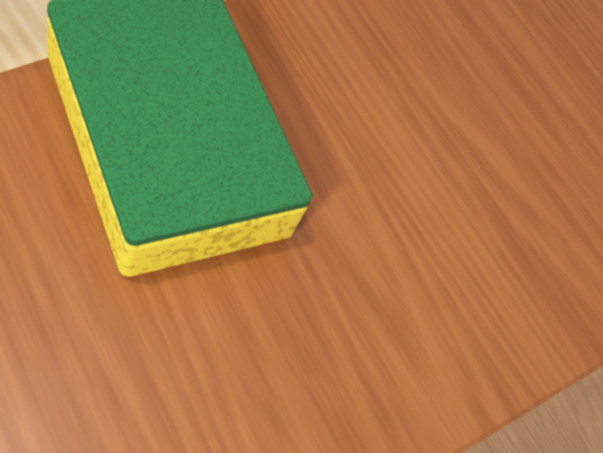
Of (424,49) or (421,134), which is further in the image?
(424,49)

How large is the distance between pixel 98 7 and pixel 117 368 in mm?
142

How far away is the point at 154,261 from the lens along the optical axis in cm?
28.0

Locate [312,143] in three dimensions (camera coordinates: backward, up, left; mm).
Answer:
(-340, 37, -5)

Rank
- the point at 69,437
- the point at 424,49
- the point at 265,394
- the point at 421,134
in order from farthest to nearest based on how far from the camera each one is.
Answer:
the point at 424,49, the point at 421,134, the point at 265,394, the point at 69,437

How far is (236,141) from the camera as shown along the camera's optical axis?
0.29m

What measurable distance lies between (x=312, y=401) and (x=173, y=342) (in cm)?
5.5

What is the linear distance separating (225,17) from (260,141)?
0.06 meters

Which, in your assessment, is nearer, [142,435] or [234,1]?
[142,435]

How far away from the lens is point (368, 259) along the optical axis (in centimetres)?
31.8

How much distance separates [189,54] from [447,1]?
17.3 cm

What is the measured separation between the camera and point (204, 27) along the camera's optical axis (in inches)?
12.38

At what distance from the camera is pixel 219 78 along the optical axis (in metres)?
0.30

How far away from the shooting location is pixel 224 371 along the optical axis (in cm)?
27.7

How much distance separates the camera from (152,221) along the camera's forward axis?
0.26m

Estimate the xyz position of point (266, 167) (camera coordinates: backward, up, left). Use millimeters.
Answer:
(-288, 22, 13)

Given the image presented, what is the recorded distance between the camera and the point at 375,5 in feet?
1.30
